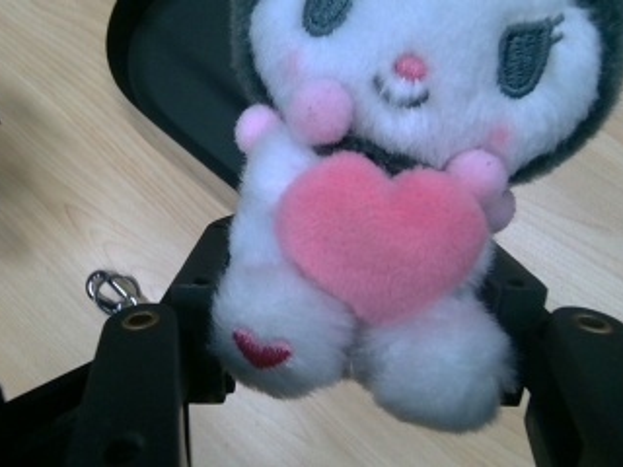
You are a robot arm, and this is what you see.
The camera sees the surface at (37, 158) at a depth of 328 millimeters.
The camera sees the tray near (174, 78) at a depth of 325 millimeters.
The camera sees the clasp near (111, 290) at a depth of 302 millimeters.
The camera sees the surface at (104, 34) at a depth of 340 millimeters.
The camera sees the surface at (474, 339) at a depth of 67 millimeters.
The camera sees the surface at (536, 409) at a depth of 71 millimeters.
